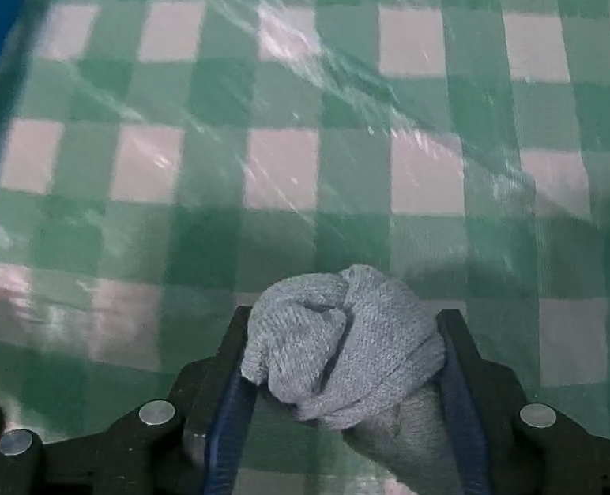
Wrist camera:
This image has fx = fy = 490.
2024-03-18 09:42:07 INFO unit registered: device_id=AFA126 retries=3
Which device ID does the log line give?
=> AFA126
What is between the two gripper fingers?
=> A bundled grey knitted item, possibly a sock, is between the gripper fingers.
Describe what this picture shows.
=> A black and blue gripper holds a bunched-up piece of grey knitted fabric above a shiny checked cloth.
What's the range from the camera to the spot at 36,318 (cm)? Leave out the unit.
=> 18.5
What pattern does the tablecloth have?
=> Green and white checks
